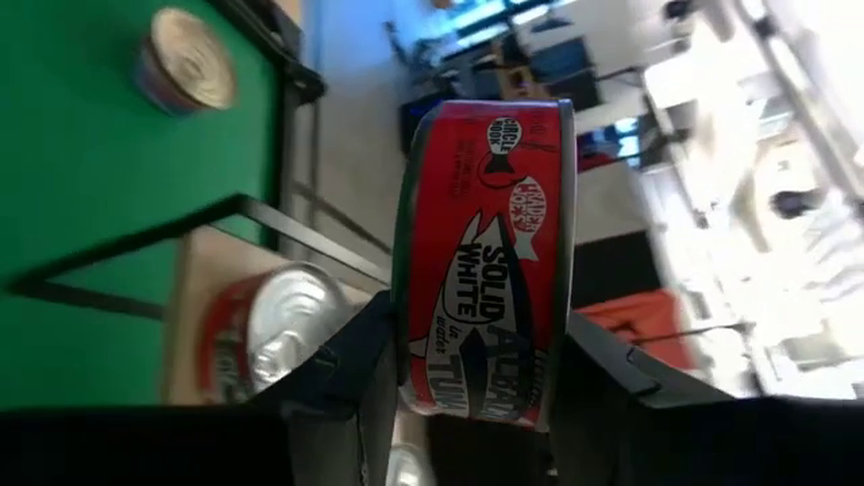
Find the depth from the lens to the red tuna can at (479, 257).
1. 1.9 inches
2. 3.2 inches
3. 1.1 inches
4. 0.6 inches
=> 2
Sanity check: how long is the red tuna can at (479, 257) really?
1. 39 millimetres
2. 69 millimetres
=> 2
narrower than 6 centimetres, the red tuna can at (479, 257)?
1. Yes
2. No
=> 1
